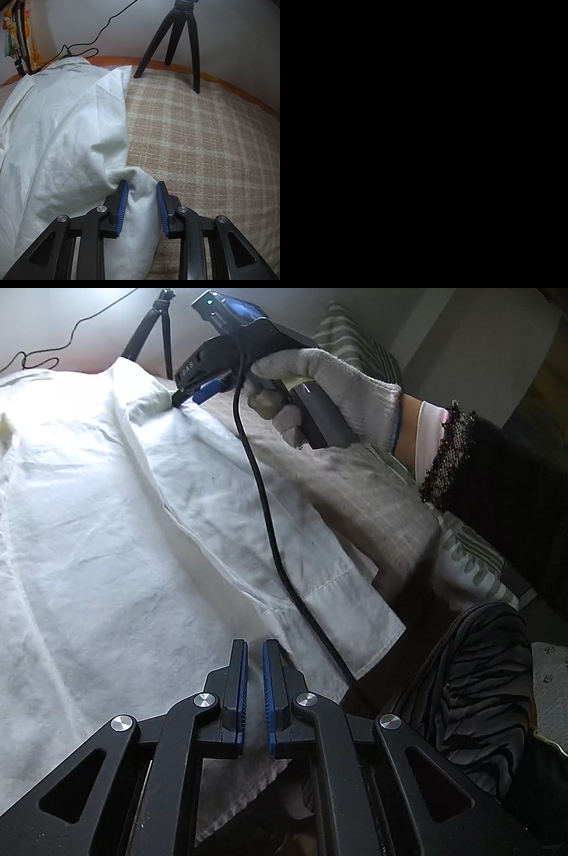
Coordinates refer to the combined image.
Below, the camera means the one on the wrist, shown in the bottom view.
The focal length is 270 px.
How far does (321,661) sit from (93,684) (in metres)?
0.112

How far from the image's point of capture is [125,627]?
0.102 meters

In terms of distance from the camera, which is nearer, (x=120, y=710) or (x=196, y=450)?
(x=120, y=710)

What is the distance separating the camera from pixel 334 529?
24.5cm

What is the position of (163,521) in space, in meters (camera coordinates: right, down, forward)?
(-0.071, -0.031, 0.146)

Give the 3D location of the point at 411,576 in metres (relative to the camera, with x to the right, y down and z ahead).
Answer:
(0.146, 0.005, 0.282)

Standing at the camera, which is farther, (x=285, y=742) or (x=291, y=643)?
(x=291, y=643)

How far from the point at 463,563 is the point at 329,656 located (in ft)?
1.906

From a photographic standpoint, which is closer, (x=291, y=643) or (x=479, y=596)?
(x=291, y=643)

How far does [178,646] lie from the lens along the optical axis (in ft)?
0.358

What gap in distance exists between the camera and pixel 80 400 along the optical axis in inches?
7.38

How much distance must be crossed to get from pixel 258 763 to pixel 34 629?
0.384 feet

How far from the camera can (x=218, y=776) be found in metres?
0.084

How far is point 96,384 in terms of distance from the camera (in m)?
0.224

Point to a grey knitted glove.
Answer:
[330, 393]

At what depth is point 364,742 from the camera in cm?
6.3

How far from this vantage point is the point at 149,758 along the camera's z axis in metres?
0.057

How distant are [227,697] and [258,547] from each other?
99 mm
